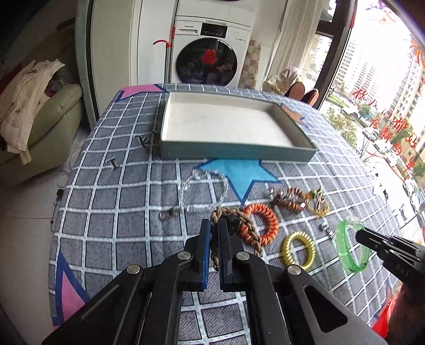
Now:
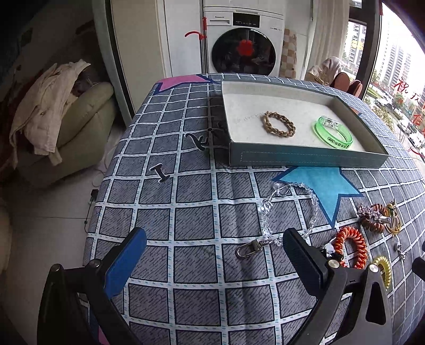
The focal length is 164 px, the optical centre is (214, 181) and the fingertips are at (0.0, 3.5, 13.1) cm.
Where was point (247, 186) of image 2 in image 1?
[172, 172]
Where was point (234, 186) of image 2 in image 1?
[163, 172]
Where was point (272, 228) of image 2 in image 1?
[187, 200]
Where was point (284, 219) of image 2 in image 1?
[198, 195]
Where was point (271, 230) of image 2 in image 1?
[186, 202]
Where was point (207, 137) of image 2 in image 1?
[149, 137]
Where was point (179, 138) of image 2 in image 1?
[130, 139]
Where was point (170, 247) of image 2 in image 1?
[115, 213]
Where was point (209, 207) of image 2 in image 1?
[143, 186]
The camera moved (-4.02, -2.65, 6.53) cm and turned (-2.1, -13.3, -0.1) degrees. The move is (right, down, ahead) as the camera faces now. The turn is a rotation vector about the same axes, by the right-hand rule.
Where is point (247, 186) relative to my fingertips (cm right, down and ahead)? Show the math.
In image 1: (172, 172)
Lens distortion: small
Corrected for the turn = (172, 172) rotated by (2.1, 13.3, 0.1) degrees = (211, 166)
Disparity in x = 211 − 247 = -36 px
Pixels from centre = 211 − 214 = -3 px
Depth = (focal length × move right − pixels from centre × move ahead) ÷ disparity = (164 × (-4.02) − (-3) × 6.53) ÷ (-36) = (-659.28 − (-19.59)) ÷ (-36) = -639.69 ÷ (-36) = 17.8 cm
Right of the camera = (x − centre x) × depth ÷ focal length = (247 − 214) × 17.8 ÷ 164 = 3.6 cm
Down from the camera = (y − centre y) × depth ÷ focal length = (186 − 181) × 17.8 ÷ 164 = 0.5 cm
From the fingertips = (right, down, depth) − fingertips = (3.6, 0.5, 17.8) − (0.0, 3.5, 13.1) = (3.6, -3.0, 4.7) cm
Between the fingers? no
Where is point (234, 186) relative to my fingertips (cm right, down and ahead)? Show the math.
In image 1: (163, 172)
Lens distortion: too large to triangulate
Estimated depth ≈ 17.1 cm
Right of the camera = (x − centre x) × depth ÷ focal length = (234 − 214) × 17.1 ÷ 164 = 2.1 cm
Down from the camera = (y − centre y) × depth ÷ focal length = (186 − 181) × 17.1 ÷ 164 = 0.5 cm
From the fingertips = (right, down, depth) − fingertips = (2.1, 0.5, 17.1) − (0.0, 3.5, 13.1) = (2.1, -3.0, 4.0) cm
Between the fingers? no
